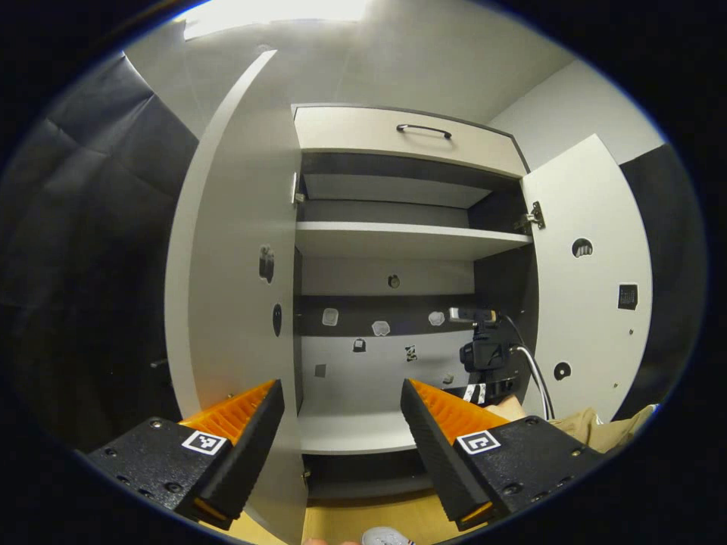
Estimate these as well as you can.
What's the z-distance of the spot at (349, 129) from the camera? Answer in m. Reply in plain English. About 0.353 metres.
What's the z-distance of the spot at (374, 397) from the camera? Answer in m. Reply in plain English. About 0.524 metres.
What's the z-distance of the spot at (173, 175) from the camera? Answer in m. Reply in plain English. About 0.581 metres.
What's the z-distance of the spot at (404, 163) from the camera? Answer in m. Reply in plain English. About 0.396 metres.
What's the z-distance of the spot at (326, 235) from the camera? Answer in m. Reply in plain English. About 0.388 metres.
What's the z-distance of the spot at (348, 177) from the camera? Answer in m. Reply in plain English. About 0.477 metres.
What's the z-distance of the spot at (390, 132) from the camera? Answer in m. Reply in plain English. Close to 0.359 metres.
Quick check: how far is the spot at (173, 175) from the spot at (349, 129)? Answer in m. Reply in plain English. Estimated: 0.678 metres.
